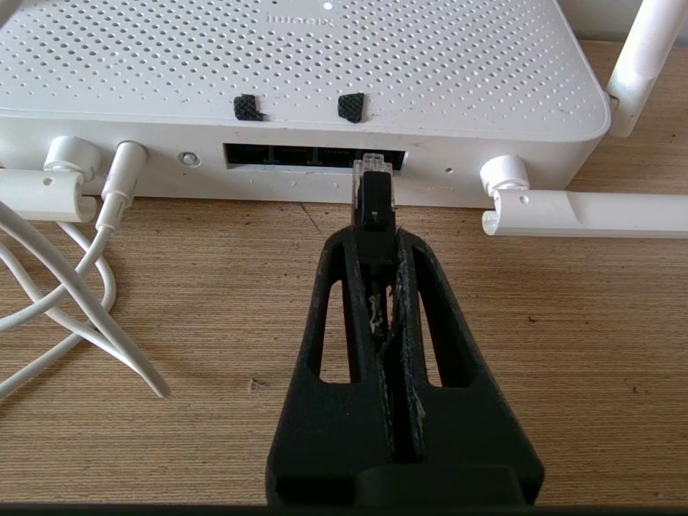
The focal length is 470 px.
| Distance (point (351, 82), the router at (276, 78)) | 0.023 m |
